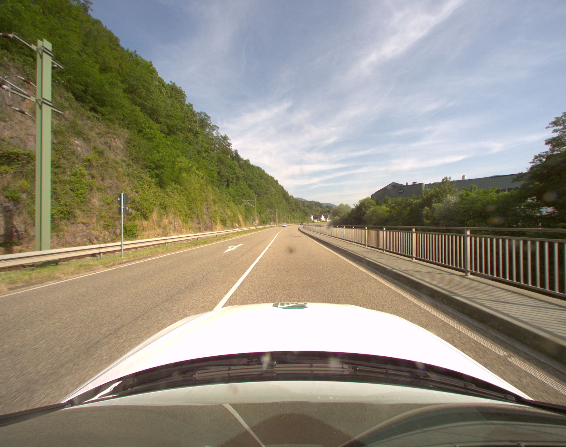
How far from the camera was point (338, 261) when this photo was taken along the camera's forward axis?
8377mm

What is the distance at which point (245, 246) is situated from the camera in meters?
14.3

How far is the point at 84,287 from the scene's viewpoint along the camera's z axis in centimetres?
511

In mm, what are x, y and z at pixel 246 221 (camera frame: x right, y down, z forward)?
(-14045, -140, 72890)

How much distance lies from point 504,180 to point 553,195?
45.9 m

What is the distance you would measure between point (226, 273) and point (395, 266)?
201 inches

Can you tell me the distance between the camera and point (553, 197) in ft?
82.8

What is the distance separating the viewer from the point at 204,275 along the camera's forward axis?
6.23 metres

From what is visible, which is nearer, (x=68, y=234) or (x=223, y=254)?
(x=223, y=254)

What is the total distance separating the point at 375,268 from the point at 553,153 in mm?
39233

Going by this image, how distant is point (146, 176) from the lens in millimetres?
23737

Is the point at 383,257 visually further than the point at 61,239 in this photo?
No

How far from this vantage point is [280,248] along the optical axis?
42.0ft

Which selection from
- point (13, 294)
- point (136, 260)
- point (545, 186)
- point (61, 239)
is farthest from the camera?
point (545, 186)

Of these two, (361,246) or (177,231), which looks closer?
(361,246)

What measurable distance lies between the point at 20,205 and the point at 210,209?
102 feet

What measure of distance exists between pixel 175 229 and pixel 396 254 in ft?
90.0

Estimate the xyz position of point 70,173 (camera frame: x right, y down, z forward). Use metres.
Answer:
(-15.42, -3.43, 15.11)

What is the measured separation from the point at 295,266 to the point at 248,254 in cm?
370

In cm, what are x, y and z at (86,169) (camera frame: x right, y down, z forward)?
(-1573, -410, 1659)

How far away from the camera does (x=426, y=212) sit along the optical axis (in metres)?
37.6

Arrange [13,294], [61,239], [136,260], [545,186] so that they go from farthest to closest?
[545,186] → [61,239] → [136,260] → [13,294]

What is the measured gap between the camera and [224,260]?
8.68 m
